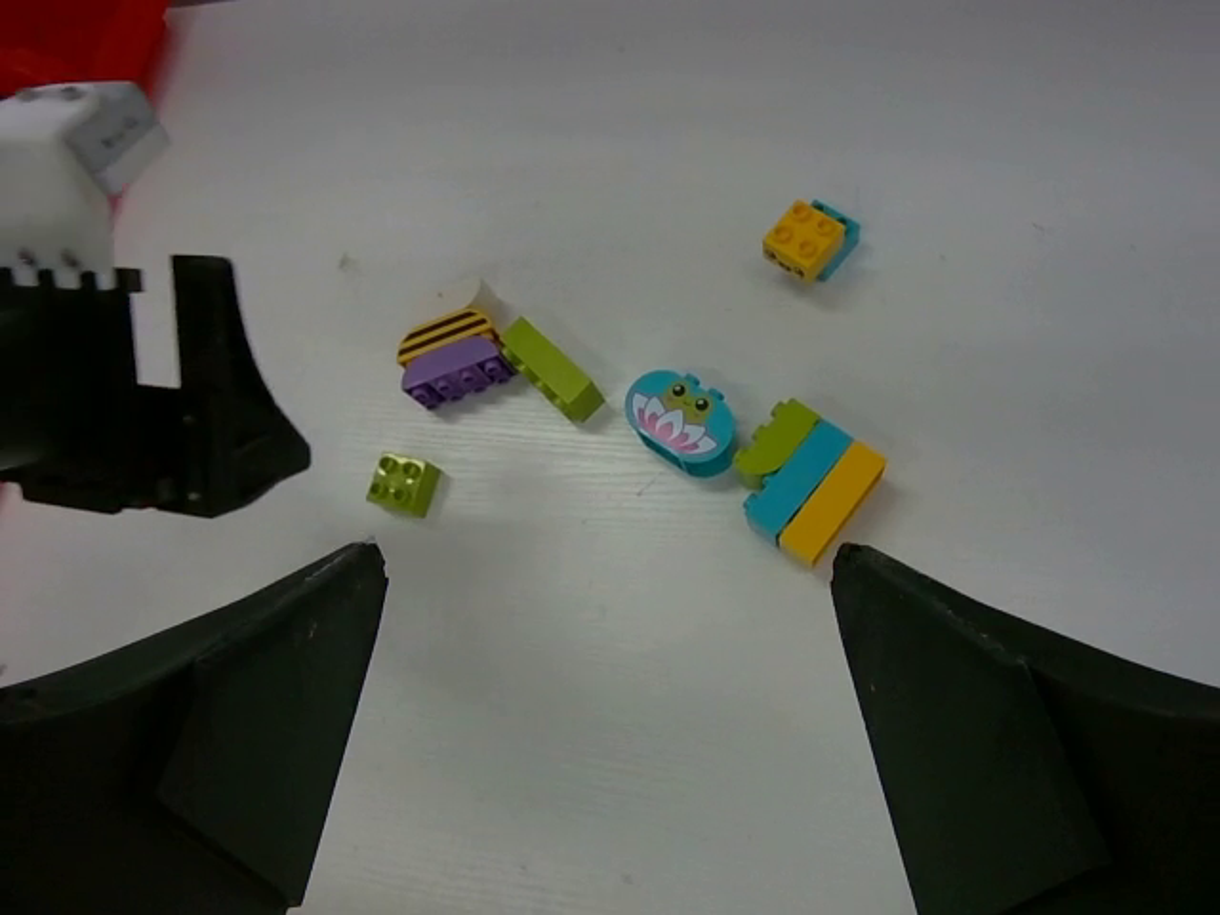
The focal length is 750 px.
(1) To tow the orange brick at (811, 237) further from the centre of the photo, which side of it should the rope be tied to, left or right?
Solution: Right
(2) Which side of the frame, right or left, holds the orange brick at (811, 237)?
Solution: Right
